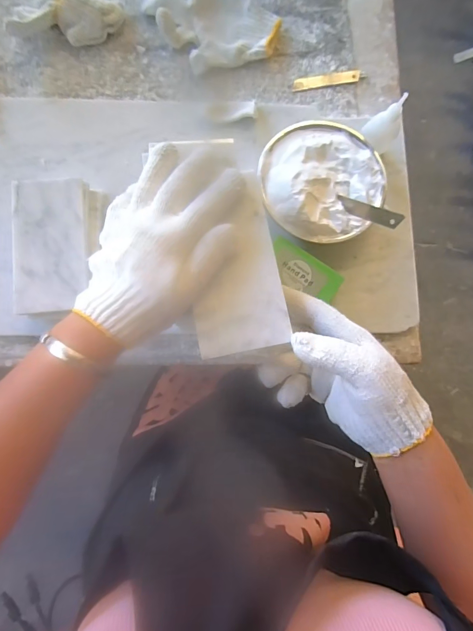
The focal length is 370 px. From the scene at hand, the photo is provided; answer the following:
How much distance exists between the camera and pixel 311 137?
1.438 feet

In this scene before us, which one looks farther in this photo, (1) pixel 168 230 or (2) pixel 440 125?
(2) pixel 440 125

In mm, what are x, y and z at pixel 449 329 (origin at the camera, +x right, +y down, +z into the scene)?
(886, 59, 1531)

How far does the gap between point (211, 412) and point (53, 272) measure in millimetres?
268

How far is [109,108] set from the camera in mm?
467

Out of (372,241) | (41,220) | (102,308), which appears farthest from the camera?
(372,241)

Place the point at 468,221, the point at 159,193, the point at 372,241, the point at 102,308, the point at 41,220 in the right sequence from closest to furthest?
the point at 102,308, the point at 159,193, the point at 41,220, the point at 372,241, the point at 468,221

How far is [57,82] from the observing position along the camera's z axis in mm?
480

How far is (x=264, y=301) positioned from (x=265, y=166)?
0.207 meters

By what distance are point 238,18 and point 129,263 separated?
42.6 cm

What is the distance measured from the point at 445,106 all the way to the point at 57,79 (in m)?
1.530

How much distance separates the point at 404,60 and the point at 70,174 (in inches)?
66.38

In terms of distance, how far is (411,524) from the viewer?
304 mm

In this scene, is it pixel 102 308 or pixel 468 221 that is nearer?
pixel 102 308

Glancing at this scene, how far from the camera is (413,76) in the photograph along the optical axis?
1.543 meters

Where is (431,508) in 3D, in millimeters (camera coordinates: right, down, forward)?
(158, 156, 298)

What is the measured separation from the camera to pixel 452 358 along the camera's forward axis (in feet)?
5.040

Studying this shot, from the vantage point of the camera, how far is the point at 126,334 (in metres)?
0.271

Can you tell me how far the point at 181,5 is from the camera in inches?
19.05

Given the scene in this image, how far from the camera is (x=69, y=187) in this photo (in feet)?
1.354

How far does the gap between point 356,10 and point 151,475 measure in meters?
0.683

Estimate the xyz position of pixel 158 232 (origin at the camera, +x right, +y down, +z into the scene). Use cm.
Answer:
(-5.8, -6.1, 27.2)
